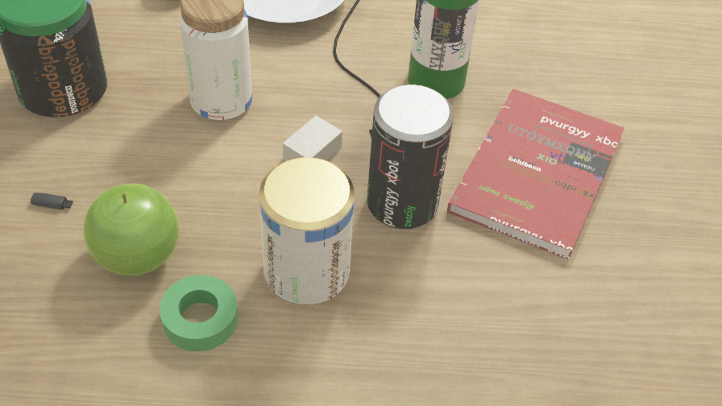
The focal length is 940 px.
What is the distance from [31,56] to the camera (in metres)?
0.852

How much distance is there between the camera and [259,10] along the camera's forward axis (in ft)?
3.380

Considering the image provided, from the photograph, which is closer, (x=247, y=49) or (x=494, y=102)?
(x=247, y=49)

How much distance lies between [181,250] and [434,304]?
22.5 cm

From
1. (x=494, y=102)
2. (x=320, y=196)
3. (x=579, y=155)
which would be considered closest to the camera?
(x=320, y=196)

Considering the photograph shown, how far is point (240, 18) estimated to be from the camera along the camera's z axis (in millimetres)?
846

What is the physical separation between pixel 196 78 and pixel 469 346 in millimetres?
356

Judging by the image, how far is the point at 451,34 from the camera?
89.3cm

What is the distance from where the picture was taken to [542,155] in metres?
0.896

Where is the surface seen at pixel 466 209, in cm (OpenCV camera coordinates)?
(9.5, 0.5, 84.9)

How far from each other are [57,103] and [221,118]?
0.511 ft

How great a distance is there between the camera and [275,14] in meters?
1.028

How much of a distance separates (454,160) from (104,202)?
0.332m

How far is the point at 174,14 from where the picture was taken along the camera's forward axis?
102.6 centimetres

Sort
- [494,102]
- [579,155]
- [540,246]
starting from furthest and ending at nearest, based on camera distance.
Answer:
1. [494,102]
2. [579,155]
3. [540,246]

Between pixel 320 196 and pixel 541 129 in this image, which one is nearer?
pixel 320 196

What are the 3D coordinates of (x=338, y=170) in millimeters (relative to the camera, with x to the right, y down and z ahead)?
(-18, -26, 743)

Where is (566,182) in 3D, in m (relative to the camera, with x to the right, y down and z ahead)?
(0.192, -0.019, 0.875)

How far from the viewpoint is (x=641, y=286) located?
2.689 ft

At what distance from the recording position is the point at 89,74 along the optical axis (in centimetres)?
89.6

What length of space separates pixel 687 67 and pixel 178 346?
0.615m

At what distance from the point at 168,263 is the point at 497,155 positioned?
322 millimetres
